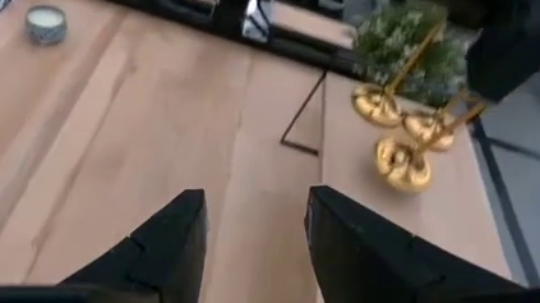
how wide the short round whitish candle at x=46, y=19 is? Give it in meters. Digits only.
0.058

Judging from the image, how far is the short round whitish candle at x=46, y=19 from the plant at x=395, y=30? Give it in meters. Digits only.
0.524

